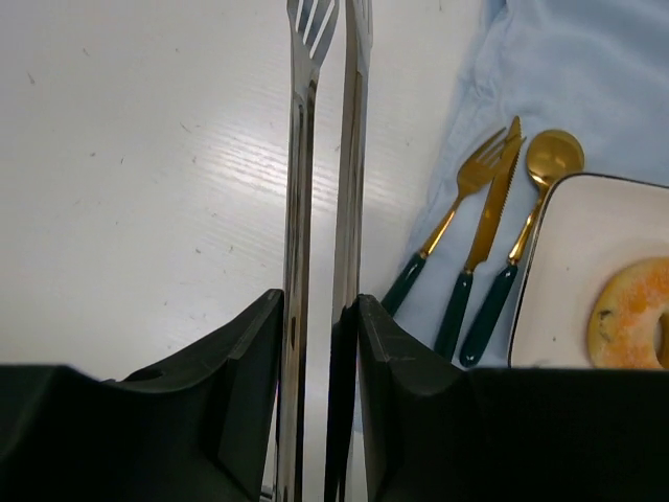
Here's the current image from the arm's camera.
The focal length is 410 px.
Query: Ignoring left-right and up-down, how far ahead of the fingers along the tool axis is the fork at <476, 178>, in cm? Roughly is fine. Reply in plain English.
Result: The gripper's remaining advance to be level with the fork at <476, 178> is 14 cm.
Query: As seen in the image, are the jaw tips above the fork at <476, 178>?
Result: No.
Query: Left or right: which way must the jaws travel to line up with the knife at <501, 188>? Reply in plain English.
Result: Measured against the claw, the knife at <501, 188> lies right.
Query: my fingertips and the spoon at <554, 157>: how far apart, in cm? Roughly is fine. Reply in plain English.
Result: Straight-line range from the fingertips to the spoon at <554, 157>: 23 cm.
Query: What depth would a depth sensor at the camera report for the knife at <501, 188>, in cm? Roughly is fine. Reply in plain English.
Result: The camera is separated from the knife at <501, 188> by 29 cm.
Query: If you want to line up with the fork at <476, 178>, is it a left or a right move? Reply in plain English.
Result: The lateral correction needed for the fork at <476, 178> is to the right.
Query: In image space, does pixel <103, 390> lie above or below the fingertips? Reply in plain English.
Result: In the picture, pixel <103, 390> is below the fingertips.
